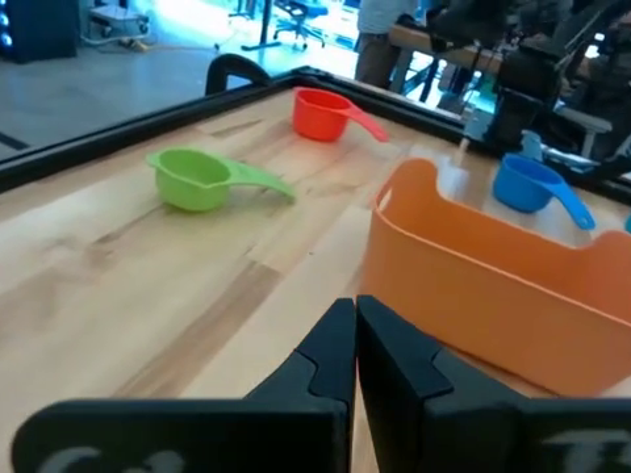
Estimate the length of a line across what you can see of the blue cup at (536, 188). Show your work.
Actual size ≈ 10.7 cm
Opposite edges: (497, 175), (584, 204)
Size in pixels = sqrt((584 - 497)^2 + (204 - 175)^2) = 92 px
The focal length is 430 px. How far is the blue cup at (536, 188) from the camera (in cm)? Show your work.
Distance from the camera = focal length * actual size / size in pixels = 430 * 10.7 / 92 = 50.0 cm
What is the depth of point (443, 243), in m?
0.407
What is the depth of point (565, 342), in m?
0.269
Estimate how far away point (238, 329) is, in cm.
28.8
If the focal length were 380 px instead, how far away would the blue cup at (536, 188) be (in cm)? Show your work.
Distance from the camera = focal length * actual size / size in pixels = 380 * 10.7 / 92 = 44.2 cm
